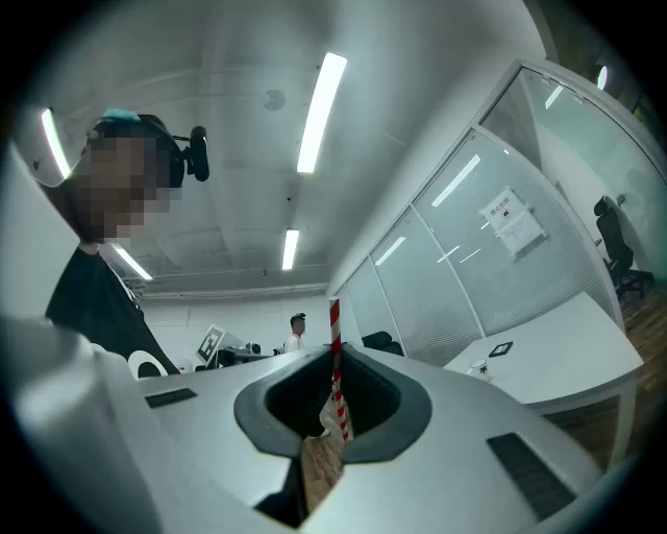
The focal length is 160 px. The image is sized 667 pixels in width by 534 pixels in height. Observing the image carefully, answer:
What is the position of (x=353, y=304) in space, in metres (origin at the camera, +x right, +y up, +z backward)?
(0.378, -0.763, -3.165)

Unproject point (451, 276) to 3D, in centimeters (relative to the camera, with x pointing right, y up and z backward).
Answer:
(116.3, -10.0, -136.6)

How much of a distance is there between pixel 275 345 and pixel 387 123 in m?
4.712

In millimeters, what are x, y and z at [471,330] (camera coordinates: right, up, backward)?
(1279, -594, -1147)

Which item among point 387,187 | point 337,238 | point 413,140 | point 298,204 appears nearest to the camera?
point 413,140

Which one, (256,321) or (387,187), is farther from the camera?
(256,321)

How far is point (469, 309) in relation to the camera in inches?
46.67

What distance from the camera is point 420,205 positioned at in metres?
1.664

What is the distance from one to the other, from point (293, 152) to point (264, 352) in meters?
4.146

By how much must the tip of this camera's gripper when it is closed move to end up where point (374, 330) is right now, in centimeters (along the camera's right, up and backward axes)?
(68.0, -103.2, -244.5)

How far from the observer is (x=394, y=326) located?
2.123m

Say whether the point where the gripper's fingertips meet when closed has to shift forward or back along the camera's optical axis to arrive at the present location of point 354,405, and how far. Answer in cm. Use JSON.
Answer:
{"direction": "back", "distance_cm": 2.5}

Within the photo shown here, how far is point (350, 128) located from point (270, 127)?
1.191 m

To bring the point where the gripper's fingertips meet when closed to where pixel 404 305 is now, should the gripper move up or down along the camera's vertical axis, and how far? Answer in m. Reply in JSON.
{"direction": "down", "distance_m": 0.454}

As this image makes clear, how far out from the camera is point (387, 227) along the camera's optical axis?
7.132ft

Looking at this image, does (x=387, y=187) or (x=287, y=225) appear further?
(x=287, y=225)

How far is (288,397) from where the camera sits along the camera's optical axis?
62 mm

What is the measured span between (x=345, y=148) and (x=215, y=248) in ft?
12.060

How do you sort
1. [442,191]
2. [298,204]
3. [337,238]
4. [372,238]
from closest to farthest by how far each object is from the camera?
[442,191], [372,238], [298,204], [337,238]

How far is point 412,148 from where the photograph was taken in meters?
1.615

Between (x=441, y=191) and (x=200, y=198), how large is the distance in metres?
3.861

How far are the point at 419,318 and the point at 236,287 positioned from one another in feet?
14.648

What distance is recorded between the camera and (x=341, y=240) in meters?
3.548

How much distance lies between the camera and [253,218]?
3033 mm

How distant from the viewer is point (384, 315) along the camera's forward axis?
7.649ft

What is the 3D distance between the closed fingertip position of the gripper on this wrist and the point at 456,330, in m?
1.798

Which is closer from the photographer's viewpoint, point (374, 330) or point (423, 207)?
point (423, 207)
